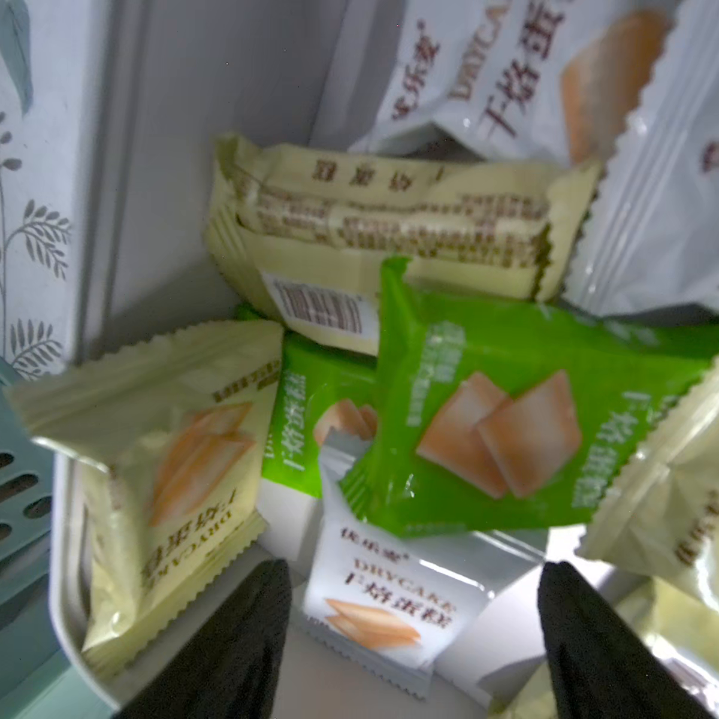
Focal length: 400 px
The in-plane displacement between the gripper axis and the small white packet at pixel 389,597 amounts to 0.8 cm to the left and 1.1 cm down.
